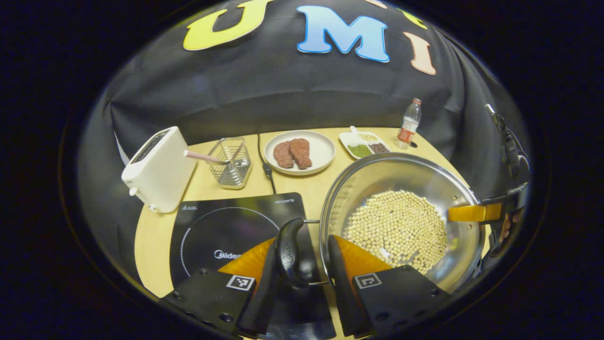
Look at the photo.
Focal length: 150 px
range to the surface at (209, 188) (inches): 12.3
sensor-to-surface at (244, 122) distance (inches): 18.8
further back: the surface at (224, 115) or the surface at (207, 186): surface at (224, 115)
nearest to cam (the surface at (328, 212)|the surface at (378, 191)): surface at (328, 212)
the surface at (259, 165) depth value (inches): 14.4
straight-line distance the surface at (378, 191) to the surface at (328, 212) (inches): 5.2
